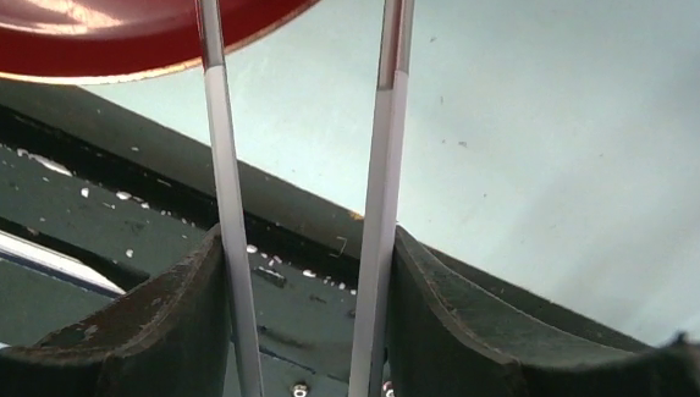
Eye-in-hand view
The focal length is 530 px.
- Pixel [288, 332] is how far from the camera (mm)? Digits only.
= 294
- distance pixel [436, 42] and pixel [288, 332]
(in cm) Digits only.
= 17.3
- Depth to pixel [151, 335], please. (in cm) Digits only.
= 7.5
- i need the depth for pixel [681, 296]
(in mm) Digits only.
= 310
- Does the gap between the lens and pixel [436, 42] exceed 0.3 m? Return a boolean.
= False
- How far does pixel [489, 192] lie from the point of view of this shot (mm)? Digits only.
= 262
